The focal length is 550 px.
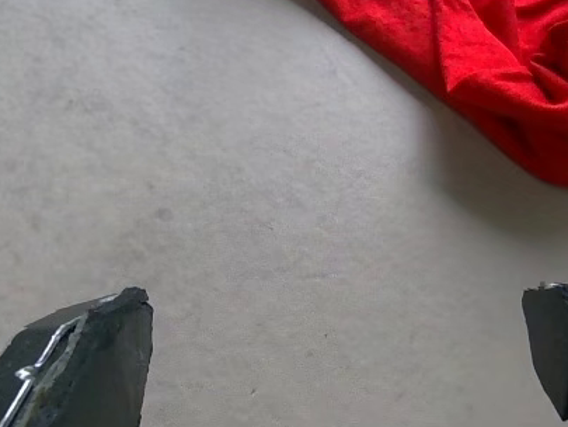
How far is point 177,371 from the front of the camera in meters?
0.173

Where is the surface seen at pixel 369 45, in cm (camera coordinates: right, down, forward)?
(3.8, -7.4, 24.7)

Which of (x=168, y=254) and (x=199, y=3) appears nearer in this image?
(x=168, y=254)

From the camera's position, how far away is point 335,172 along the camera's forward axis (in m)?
0.210

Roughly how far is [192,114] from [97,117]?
1.46 inches

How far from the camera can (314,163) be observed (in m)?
0.212

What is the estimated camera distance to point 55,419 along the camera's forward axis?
0.061m

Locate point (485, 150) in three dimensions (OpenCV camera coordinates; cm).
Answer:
(8.1, -2.5, 21.9)

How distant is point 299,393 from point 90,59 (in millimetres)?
160

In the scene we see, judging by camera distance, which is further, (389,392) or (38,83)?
(38,83)

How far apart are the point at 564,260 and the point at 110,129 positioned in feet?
0.581

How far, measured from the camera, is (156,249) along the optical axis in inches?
7.57

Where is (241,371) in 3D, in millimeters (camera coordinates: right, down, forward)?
(-13, 51, 174)

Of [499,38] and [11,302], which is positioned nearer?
[11,302]

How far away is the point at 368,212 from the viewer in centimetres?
20.2

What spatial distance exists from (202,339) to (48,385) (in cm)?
11.5

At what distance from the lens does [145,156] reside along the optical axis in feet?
0.690

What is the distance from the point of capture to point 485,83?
21.8cm

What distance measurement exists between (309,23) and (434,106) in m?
0.068

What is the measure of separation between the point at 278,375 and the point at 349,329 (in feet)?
0.093

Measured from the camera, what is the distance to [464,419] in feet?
0.552
